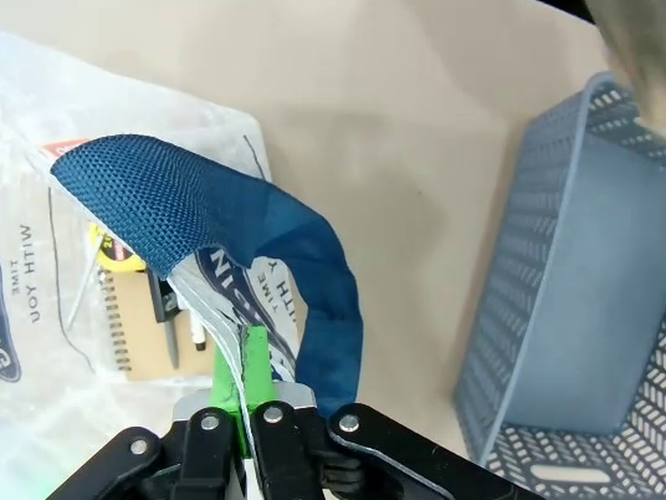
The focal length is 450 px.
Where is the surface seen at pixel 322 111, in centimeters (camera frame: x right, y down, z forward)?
(-0.8, -9.0, 28.4)

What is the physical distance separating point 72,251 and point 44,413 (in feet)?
0.421

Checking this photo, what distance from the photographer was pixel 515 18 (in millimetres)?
279

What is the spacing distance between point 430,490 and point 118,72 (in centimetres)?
30.8

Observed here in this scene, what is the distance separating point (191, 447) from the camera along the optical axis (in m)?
0.093

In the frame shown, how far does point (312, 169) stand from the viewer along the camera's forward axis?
0.289m

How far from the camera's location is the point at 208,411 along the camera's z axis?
0.107 m

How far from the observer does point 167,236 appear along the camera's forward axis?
12.6cm

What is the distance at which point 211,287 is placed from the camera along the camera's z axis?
0.444 ft

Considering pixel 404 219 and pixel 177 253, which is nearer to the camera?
pixel 177 253

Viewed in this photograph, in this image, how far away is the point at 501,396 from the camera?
211 millimetres

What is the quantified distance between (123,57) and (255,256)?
0.665ft

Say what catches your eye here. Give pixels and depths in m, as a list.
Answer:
- brown spiral notebook (147, 328): 0.267 m

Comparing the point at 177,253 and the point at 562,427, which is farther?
the point at 562,427

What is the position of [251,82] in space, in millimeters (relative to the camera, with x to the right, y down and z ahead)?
(-54, -109, 280)

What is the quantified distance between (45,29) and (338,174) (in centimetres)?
25.6

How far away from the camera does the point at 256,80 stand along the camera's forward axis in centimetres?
27.9
